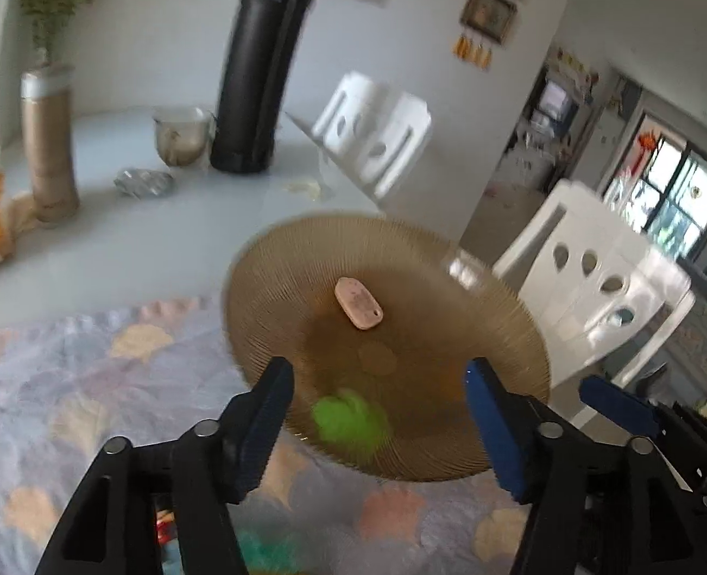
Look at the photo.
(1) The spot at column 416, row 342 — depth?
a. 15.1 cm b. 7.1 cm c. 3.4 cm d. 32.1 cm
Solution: d. 32.1 cm
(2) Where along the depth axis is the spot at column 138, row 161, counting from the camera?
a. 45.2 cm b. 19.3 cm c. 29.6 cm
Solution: a. 45.2 cm
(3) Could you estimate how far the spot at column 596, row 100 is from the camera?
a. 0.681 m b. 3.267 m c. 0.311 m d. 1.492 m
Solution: b. 3.267 m
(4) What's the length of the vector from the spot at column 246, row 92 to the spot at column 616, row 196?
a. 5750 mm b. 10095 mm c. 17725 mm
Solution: a. 5750 mm
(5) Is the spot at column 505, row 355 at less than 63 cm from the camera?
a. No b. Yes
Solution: b. Yes
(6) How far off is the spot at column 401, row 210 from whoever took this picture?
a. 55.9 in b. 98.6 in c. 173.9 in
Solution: a. 55.9 in
